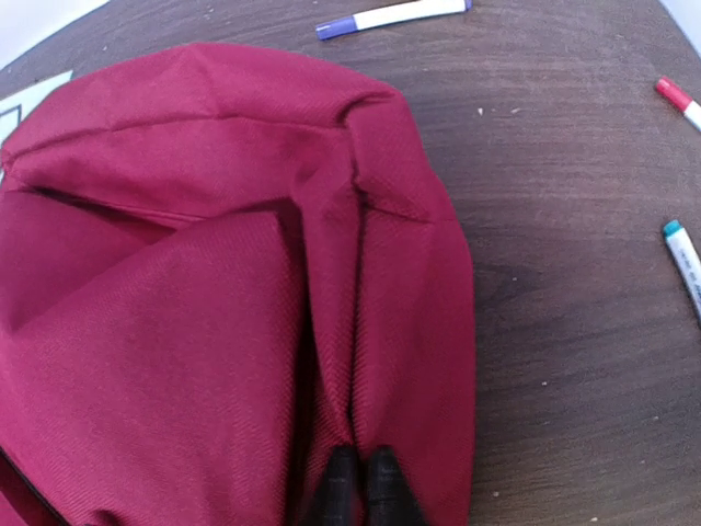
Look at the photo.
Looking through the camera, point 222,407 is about eleven centimetres away.
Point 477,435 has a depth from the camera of sixteen centimetres.
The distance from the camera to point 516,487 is fifteen centimetres.
